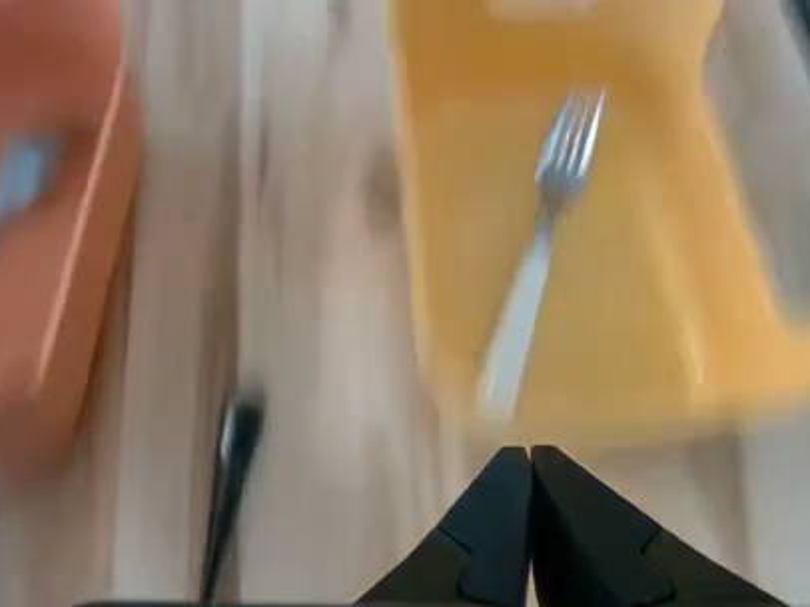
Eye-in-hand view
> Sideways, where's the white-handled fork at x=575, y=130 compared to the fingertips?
Right by 3.6 cm
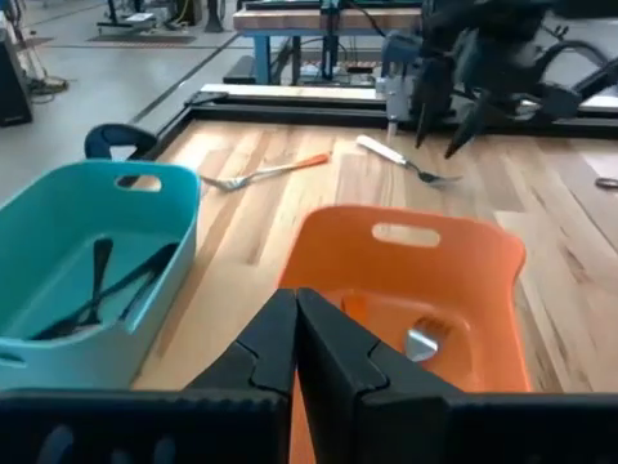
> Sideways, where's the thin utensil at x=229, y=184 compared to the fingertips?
Left by 4.8 cm
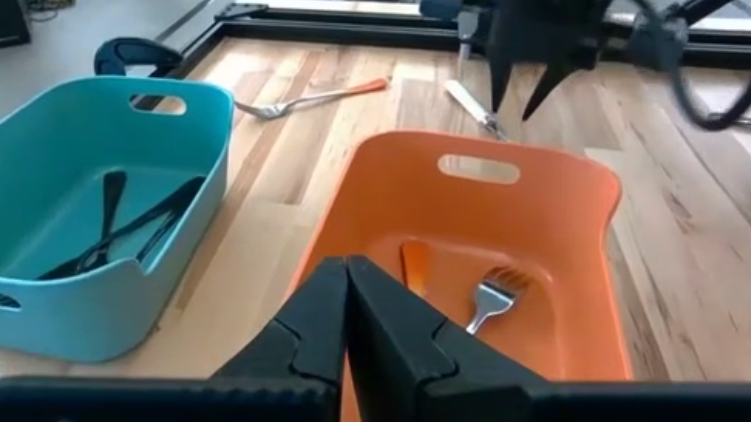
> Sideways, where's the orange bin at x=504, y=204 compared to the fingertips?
Right by 11.4 cm
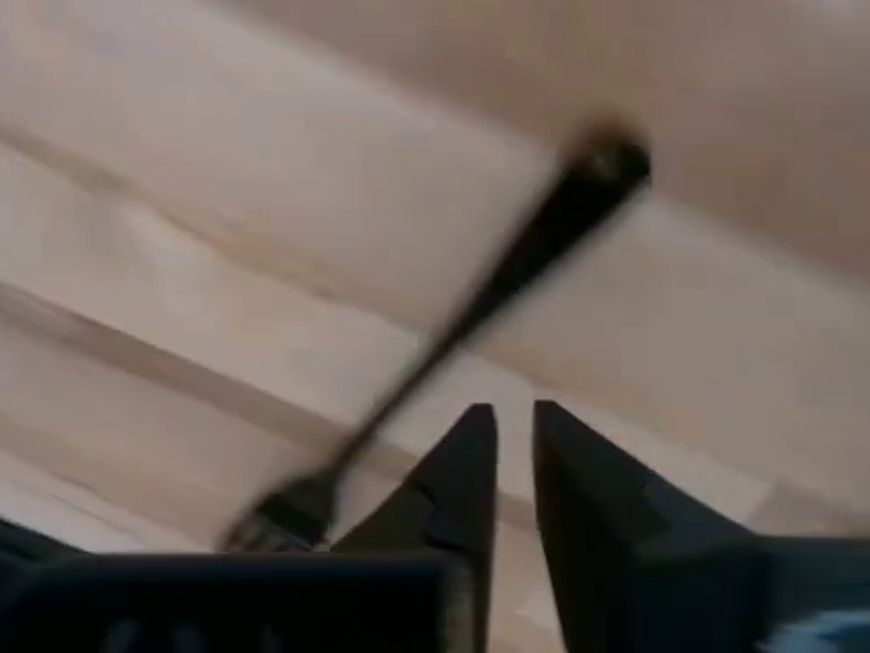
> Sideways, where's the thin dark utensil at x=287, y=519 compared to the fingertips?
Left by 6.4 cm
